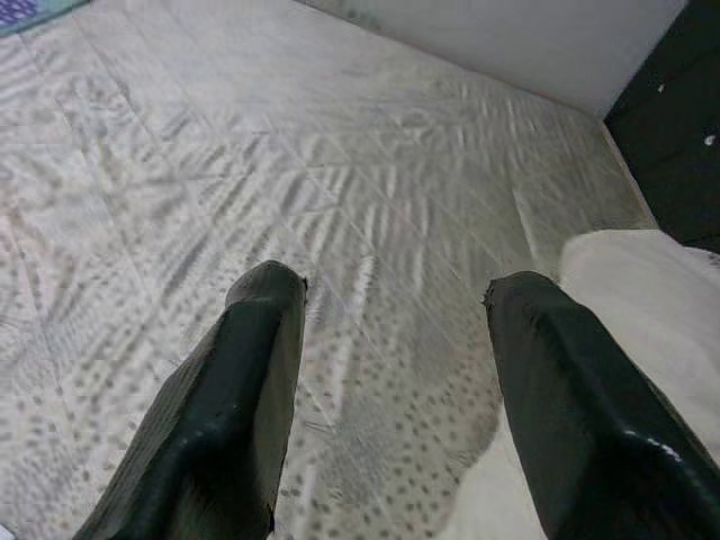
From the camera's viewpoint, is the point at <360, 187> closer in than the point at <232, 231>?
No
At what distance from the camera does the point at <500, 133> appear? Answer in m.
1.012 metres
Could you work out the distance between the point at <566, 141> and the point at <357, 299>? Answer in m.
0.797 metres
What is the direct line distance between the point at <232, 231> and the point at <604, 354>? Answer in m.
0.553 metres
Work out how far the point at <601, 299> is from the point at <500, 133>. Answer in m.
0.583 metres
Depth difference? the point at <566, 141> vs. the point at <601, 299>. Answer in m.
0.554 metres
